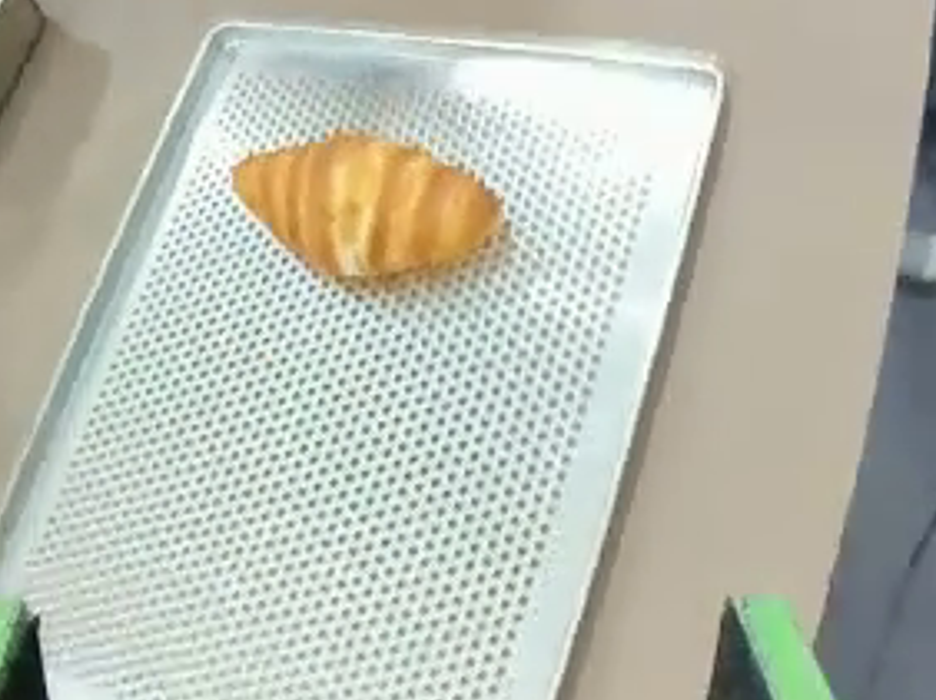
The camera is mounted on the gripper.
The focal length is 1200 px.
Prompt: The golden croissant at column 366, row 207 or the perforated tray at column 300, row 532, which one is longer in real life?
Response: The perforated tray.

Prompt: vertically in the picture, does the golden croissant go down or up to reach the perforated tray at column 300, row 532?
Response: Down.

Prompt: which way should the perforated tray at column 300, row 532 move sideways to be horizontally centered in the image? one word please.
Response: Right.

